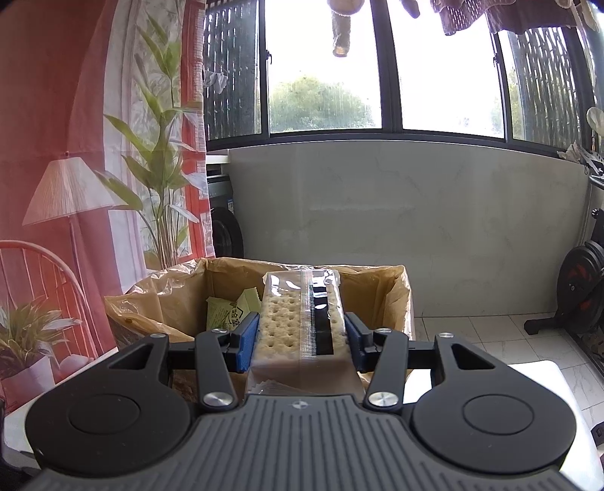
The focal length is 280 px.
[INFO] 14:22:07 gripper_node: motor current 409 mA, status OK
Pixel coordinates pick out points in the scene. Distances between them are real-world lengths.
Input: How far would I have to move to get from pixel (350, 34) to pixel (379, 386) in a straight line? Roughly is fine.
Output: 1322 millimetres
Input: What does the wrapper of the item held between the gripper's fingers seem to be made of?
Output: It seems to be made of clear plastic.
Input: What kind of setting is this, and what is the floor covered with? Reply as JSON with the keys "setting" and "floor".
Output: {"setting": "indoor room with windows", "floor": "light tiles"}
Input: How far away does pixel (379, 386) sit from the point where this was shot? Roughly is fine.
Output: 62 millimetres
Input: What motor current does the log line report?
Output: 409 mA
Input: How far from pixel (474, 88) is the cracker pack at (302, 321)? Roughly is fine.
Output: 1744 millimetres
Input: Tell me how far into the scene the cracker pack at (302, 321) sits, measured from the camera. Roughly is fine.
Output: 123 millimetres
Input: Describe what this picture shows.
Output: A black gripper holds a clear packet of crackers in front of an open, lined box, with a patterned curtain on the left and windows above a pale wall behind.
